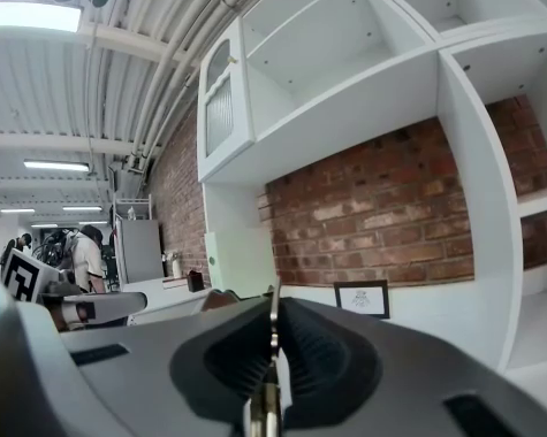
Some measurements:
Please estimate how far the point at (x=243, y=152) lies from the point at (x=171, y=205). Use mm. Answer in JSON. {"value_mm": 1873}
How far is the point at (x=136, y=200) from me, looking through this camera in mm? Answer in JSON. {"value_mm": 2377}
Could you check which is nearer to the camera, the point at (x=221, y=329) or the point at (x=332, y=162)? Answer in JSON. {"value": "point at (x=221, y=329)"}
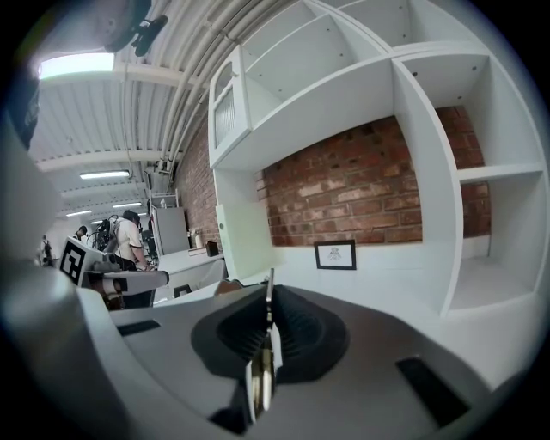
Please estimate how far the clip at (x=269, y=294) lies from the point at (x=195, y=194). Use mm. Answer in JSON. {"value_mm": 2040}
How far is the point at (x=212, y=117) from me, looking through this camera in mm? Answer in JSON. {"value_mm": 499}
Could you check which is nearer to the camera, the clip at (x=269, y=294) or the point at (x=375, y=122)? Answer in JSON. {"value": "clip at (x=269, y=294)"}
